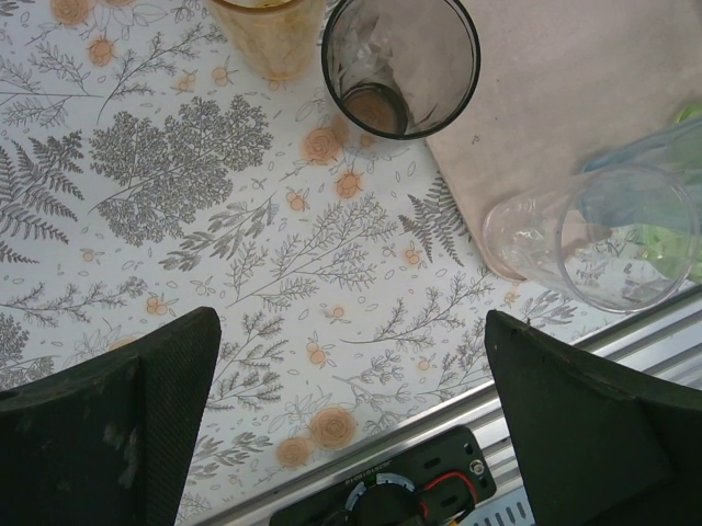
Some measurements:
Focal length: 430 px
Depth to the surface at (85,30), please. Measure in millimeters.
334

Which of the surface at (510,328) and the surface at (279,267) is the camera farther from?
surface at (279,267)

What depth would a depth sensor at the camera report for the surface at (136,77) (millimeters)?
340

